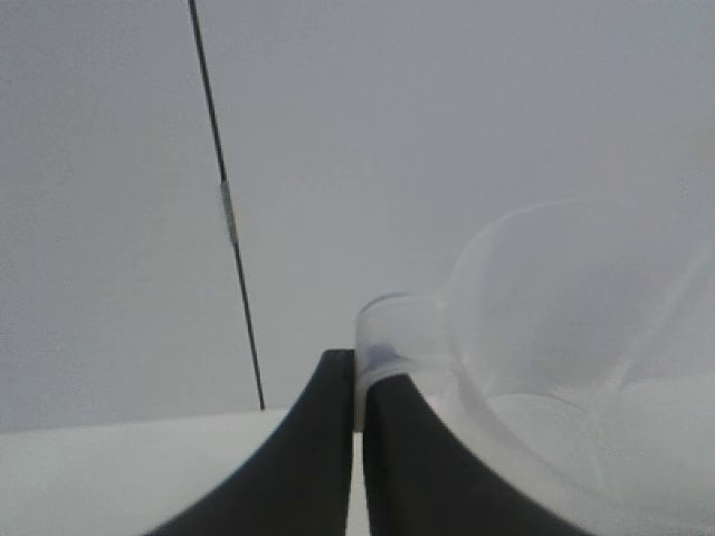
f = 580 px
At what distance from the camera does the point at <184, 20> appear (m)?

0.284 m

Is it the point at <183, 342> or the point at <259, 203> that's farther from the camera?

the point at <183, 342>

How far are the point at <75, 380> and the point at <184, 20> from each other (m)?

0.273 m

Can you tell if the point at <447, 451> is closer to the camera than the point at <75, 380>? Reply YES or NO.

YES

Distance between the point at <615, 165> and the point at <447, 451> please
In m, please.

0.328 m

Looking at this photo, is the point at <615, 165> farther from the camera than the point at <178, 446>? Reply YES or NO.

NO

